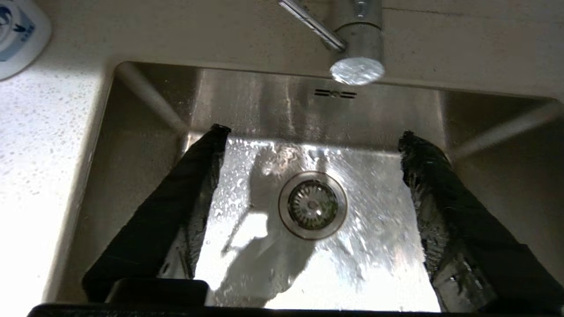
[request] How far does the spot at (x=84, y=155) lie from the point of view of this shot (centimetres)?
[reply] 29cm
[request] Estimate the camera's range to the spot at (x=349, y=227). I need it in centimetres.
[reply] 50cm
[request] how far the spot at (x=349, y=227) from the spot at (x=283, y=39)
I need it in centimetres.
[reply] 32cm
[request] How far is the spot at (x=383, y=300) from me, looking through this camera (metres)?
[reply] 0.46m
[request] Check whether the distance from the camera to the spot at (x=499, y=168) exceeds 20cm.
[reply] yes
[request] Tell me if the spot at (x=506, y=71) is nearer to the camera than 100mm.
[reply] no
